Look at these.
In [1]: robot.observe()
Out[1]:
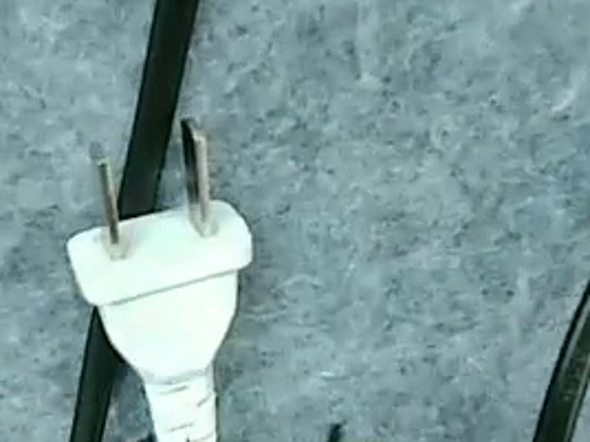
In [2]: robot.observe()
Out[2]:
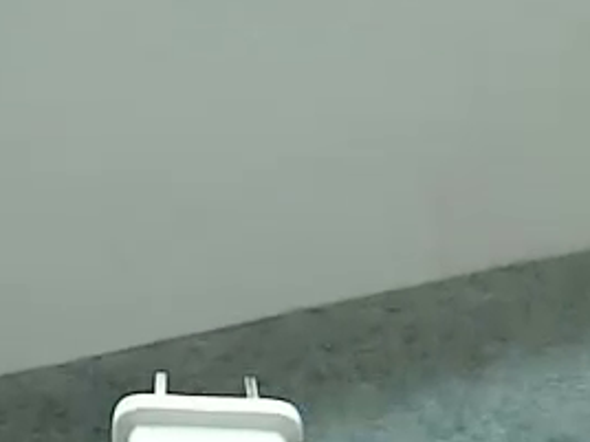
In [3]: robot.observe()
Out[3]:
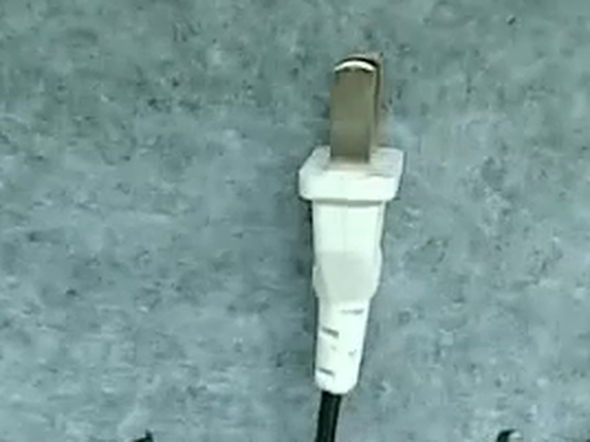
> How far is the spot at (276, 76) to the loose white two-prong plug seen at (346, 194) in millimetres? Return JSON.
{"answer_mm": 23}
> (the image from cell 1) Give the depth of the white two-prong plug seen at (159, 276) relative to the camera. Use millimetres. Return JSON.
{"answer_mm": 130}
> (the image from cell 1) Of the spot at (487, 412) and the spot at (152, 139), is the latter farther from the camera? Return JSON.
{"answer": false}
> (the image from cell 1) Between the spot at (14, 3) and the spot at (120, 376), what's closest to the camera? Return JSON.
{"answer": "spot at (14, 3)"}
